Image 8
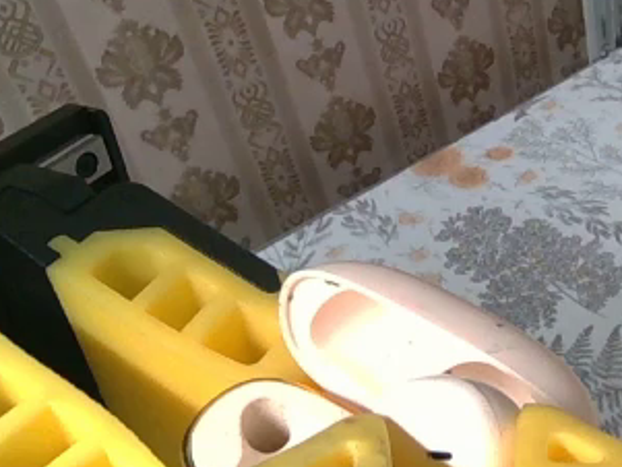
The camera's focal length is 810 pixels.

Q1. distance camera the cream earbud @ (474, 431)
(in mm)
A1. 86 mm

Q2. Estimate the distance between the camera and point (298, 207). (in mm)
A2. 768 mm

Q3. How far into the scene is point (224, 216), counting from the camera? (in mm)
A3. 738 mm

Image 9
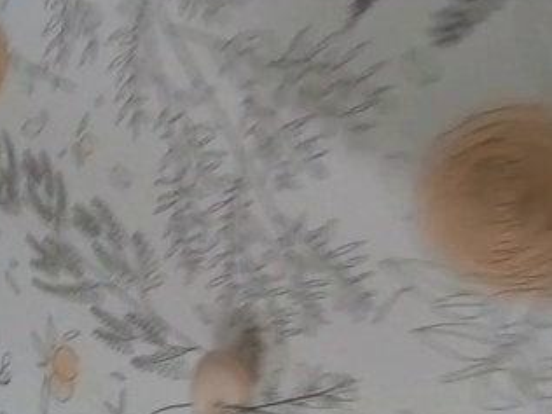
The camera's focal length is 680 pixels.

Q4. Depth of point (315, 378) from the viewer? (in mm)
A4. 169 mm

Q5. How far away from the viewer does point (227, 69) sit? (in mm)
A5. 182 mm

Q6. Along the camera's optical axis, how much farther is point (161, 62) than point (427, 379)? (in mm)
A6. 35 mm

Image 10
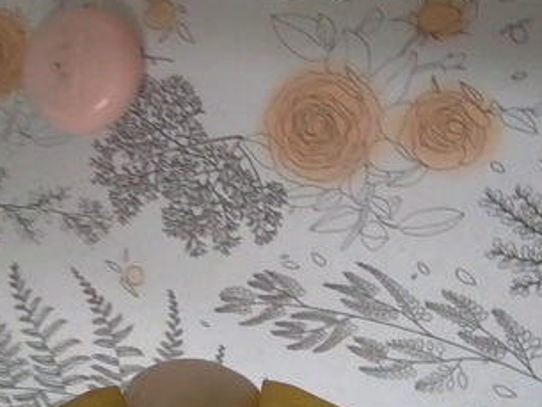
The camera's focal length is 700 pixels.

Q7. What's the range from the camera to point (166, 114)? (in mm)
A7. 264 mm

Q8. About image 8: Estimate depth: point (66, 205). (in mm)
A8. 156 mm

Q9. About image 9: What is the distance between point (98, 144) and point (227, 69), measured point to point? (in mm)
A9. 48 mm

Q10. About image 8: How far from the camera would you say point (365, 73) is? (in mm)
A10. 732 mm

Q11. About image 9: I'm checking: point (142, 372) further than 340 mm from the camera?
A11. no

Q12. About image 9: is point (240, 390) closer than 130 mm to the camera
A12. no

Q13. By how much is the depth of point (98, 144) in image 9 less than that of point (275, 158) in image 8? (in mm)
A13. 531 mm

